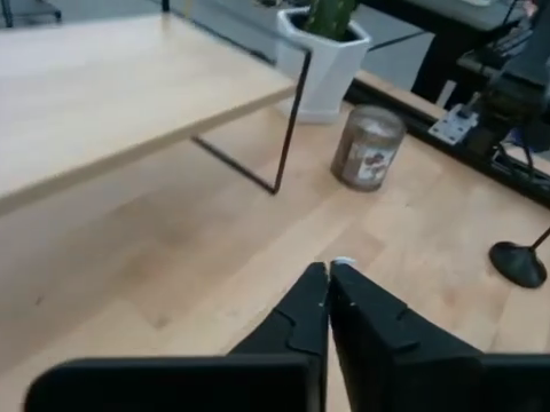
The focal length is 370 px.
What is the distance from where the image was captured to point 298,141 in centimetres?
56.2

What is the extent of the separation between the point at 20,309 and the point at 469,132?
664mm

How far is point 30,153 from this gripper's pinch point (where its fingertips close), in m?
0.20

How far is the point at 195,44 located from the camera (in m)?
0.38

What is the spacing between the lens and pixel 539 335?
1.221 ft

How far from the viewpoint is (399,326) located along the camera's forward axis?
0.07m

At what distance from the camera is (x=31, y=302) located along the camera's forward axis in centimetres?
30.3

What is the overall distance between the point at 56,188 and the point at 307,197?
0.30 meters

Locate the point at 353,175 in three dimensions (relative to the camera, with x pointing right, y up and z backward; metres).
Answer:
(0.103, 0.040, -0.485)

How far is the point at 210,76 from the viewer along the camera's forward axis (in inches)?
13.16

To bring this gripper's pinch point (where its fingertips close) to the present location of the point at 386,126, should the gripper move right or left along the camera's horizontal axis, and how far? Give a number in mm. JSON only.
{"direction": "right", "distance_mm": 126}

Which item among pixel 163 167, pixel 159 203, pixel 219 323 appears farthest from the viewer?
pixel 163 167

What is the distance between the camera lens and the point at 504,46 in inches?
34.23

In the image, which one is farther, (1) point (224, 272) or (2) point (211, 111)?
(1) point (224, 272)

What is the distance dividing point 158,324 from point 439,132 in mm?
548

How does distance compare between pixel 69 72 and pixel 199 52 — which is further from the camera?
pixel 199 52

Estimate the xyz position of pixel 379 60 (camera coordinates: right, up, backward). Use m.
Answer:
(0.923, 1.283, -3.225)

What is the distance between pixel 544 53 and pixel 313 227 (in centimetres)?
43.9

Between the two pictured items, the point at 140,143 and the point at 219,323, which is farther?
the point at 219,323

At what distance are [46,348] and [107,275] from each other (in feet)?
0.24

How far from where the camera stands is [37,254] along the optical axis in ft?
1.10

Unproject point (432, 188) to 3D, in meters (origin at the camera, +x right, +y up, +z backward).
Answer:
(0.233, 0.026, -0.539)

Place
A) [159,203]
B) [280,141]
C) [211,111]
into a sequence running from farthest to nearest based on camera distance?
[280,141]
[159,203]
[211,111]

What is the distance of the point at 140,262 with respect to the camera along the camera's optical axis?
35.0 cm

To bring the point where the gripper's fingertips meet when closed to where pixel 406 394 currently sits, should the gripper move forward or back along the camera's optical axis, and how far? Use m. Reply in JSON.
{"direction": "back", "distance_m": 0.058}

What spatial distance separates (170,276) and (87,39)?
22.8cm

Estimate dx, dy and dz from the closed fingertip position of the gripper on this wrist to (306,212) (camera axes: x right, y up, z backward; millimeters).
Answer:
(24, 13, -338)
